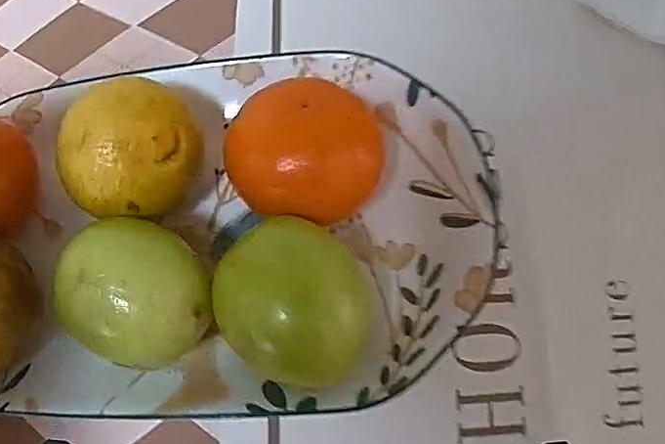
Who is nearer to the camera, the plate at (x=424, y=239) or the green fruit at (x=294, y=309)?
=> The green fruit is nearer.
